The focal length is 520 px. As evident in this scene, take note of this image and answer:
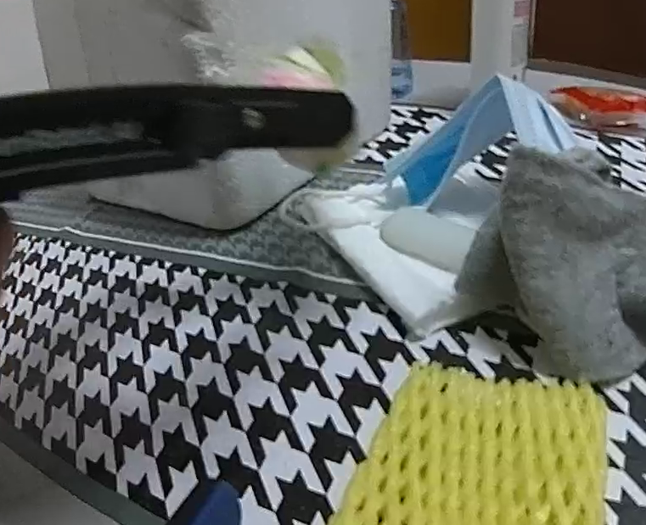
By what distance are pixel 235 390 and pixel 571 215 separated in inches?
5.22

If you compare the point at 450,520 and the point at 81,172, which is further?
the point at 450,520

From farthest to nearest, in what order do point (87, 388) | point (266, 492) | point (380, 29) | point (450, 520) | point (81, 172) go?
point (380, 29), point (87, 388), point (266, 492), point (450, 520), point (81, 172)

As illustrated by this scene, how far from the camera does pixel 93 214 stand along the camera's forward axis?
33.8cm

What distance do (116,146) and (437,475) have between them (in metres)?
0.11

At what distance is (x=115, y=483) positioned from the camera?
15.9 centimetres

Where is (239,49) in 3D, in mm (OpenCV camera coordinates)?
(-44, -102, 235)

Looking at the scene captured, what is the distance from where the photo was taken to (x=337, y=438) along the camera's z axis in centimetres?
16.0

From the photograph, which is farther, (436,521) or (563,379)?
(563,379)

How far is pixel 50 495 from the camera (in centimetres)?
15.7

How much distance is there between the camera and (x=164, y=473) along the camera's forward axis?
0.521 feet

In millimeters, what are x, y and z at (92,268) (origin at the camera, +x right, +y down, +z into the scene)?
(-133, -1, 279)

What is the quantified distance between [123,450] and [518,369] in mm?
146

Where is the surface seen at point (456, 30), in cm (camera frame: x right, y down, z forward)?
(48.6, -96.4, 192.9)

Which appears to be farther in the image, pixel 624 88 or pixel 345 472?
pixel 624 88

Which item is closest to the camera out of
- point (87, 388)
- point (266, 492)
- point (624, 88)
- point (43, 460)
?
point (266, 492)

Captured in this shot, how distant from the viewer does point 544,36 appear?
3.31 metres

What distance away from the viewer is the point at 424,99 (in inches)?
16.88

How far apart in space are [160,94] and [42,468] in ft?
0.49

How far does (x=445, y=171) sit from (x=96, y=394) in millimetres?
185

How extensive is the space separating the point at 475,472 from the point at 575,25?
3901 millimetres

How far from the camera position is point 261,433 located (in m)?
0.17

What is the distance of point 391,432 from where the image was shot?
5.61 inches
